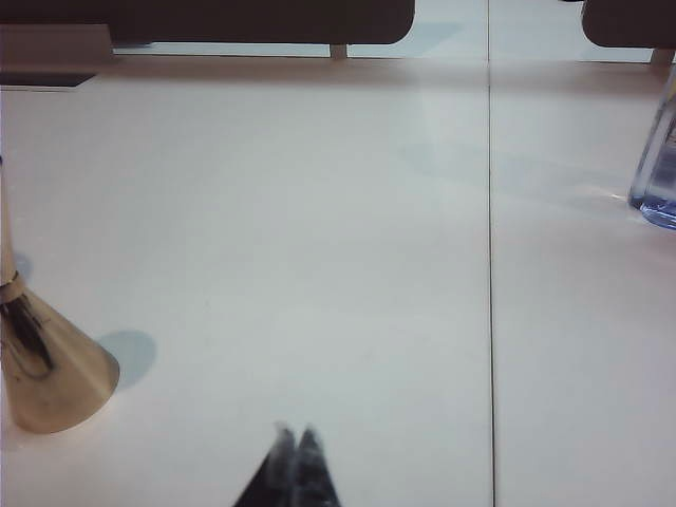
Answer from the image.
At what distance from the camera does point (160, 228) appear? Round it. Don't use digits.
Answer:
thirty-six centimetres
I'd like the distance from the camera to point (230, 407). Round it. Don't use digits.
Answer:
twenty-four centimetres
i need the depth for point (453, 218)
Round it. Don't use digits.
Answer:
thirty-five centimetres
